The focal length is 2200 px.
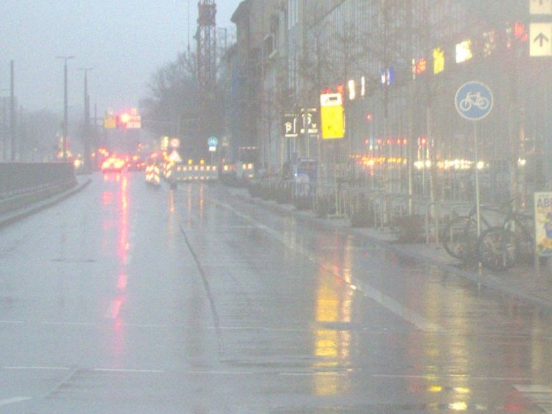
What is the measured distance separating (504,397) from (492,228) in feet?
12.3

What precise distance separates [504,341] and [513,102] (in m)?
3.77

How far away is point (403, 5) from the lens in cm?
3006

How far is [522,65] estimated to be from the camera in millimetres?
35061

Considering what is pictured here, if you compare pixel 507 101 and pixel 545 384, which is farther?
pixel 507 101

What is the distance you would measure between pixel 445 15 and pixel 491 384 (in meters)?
7.28

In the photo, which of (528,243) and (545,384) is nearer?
(545,384)

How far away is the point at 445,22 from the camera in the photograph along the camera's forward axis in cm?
3003

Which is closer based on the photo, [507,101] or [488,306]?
[488,306]

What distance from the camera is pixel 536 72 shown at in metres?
34.4

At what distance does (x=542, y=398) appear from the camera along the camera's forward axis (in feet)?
98.2

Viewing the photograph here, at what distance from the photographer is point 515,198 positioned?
1184 inches

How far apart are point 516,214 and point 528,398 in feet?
8.18

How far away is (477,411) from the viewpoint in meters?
34.8

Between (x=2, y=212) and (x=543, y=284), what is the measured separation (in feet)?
77.4

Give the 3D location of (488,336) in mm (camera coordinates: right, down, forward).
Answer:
(2902, 1751, 29979)

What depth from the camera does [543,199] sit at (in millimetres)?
30021

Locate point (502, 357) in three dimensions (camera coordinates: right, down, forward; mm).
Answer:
(3080, 2027, 29850)

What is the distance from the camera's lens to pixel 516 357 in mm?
30024

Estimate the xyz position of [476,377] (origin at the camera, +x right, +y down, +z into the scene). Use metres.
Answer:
(3.17, 2.67, 34.80)

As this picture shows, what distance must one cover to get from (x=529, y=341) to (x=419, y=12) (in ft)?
15.5
